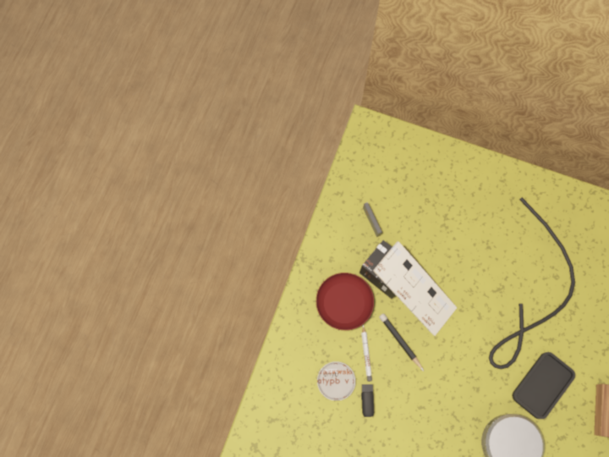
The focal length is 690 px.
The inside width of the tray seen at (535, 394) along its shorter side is 5 cm.
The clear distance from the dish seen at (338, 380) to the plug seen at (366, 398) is 1 cm.
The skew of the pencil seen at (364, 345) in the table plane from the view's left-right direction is 84°.
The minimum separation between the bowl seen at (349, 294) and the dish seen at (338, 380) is 5 cm.
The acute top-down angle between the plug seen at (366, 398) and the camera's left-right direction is 88°.
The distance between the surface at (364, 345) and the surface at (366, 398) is 8 cm.
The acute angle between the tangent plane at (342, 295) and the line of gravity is 90°.
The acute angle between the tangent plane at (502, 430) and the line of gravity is 90°.
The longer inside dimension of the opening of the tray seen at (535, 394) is 8 cm.
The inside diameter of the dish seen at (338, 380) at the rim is 6 cm.
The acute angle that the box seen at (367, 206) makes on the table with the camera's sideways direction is 67°.
